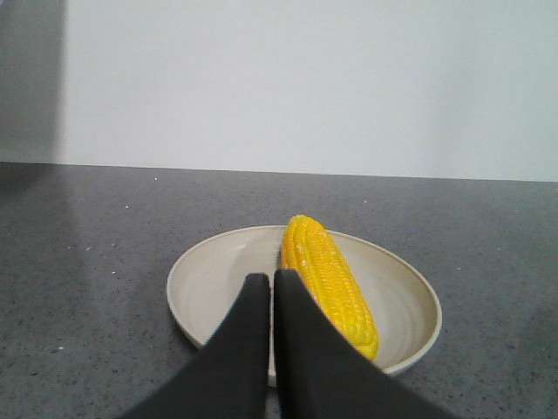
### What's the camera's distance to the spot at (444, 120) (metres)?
0.680m

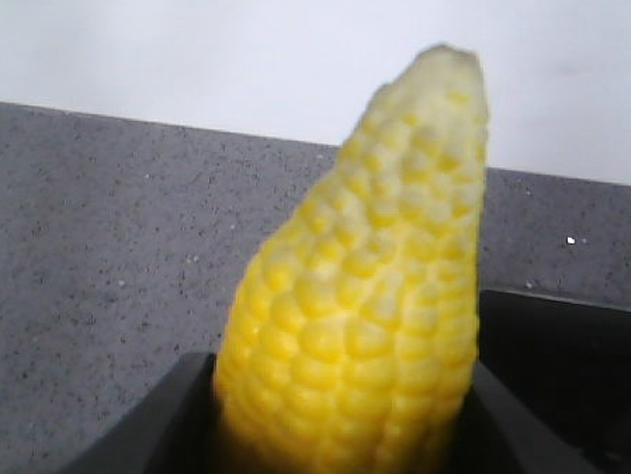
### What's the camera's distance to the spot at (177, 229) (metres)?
0.507m

